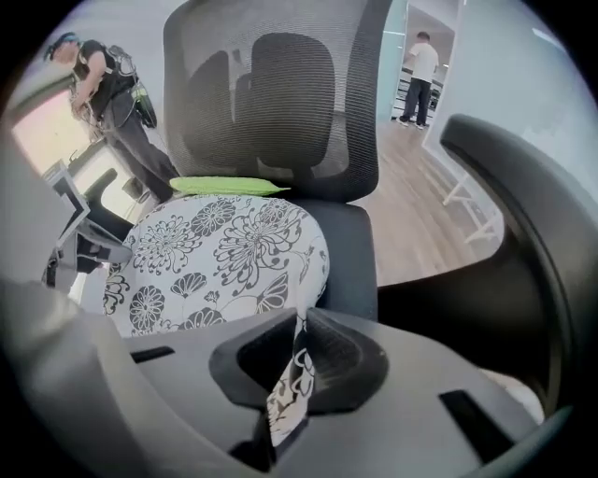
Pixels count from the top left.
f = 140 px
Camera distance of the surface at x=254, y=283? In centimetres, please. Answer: 16.7 cm.
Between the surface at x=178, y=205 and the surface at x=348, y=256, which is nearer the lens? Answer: The surface at x=348, y=256.
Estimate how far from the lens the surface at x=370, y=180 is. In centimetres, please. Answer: 22.5 cm.
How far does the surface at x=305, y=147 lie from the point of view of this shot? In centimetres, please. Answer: 21.2 cm.
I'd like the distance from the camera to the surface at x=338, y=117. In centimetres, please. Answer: 16.5 cm.
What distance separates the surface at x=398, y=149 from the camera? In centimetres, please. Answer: 116.5 cm.
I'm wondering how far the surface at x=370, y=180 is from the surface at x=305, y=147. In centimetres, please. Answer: 12.7 cm.
